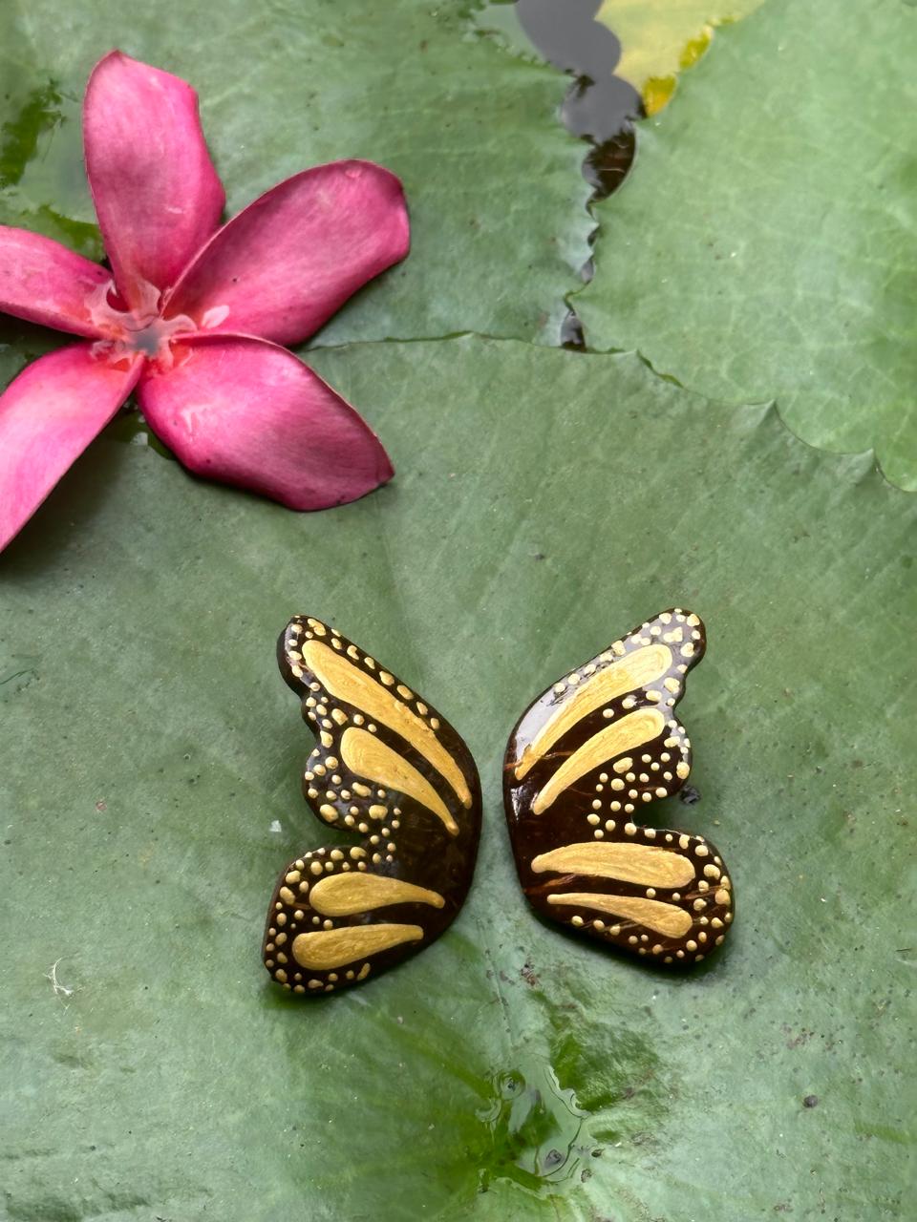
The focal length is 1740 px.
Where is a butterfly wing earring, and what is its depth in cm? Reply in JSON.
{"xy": [387, 814], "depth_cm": 23.1}
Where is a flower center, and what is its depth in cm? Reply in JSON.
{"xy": [135, 326], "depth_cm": 26.5}
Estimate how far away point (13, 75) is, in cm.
27.2
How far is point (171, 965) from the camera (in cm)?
23.4
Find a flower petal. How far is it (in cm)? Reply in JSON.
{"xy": [147, 174], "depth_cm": 26.0}
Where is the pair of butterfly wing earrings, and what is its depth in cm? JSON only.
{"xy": [545, 810], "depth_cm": 23.6}
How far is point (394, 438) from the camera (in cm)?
26.1
